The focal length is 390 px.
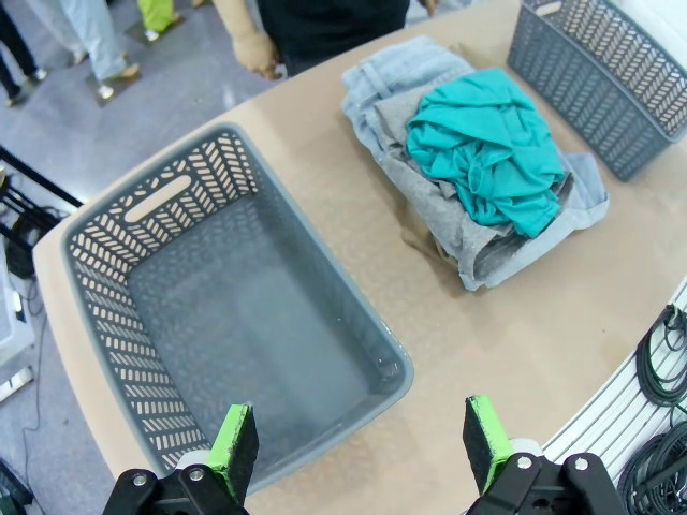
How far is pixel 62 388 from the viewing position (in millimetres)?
1155

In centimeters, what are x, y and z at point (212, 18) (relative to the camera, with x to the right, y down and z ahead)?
(-65.3, -124.0, 163.4)

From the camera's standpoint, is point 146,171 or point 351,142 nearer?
point 146,171

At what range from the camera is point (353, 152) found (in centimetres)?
48.1

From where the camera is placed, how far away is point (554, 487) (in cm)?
7.3

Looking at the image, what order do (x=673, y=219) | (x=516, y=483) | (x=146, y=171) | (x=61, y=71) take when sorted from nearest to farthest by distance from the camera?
(x=516, y=483)
(x=146, y=171)
(x=673, y=219)
(x=61, y=71)

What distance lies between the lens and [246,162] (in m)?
0.39

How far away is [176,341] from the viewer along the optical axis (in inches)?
15.91

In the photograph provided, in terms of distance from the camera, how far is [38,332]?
120.9 cm

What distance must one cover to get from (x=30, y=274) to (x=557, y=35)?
1.77 metres

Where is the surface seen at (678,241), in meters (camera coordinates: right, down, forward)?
(0.543, -0.034, 0.456)

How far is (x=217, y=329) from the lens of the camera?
410 mm

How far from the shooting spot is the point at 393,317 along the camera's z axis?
420mm

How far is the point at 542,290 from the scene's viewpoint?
16.96 inches

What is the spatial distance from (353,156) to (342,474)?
374mm

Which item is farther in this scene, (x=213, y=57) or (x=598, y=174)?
(x=213, y=57)

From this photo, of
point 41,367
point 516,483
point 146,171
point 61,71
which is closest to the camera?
point 516,483

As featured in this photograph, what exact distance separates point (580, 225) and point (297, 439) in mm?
426

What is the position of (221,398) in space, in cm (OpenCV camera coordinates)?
(-12.7, 14.5, 38.8)

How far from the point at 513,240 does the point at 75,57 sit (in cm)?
225.4

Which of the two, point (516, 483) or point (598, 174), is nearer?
point (516, 483)

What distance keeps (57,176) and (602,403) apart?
197.3cm

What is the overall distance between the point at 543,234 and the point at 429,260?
0.13 m
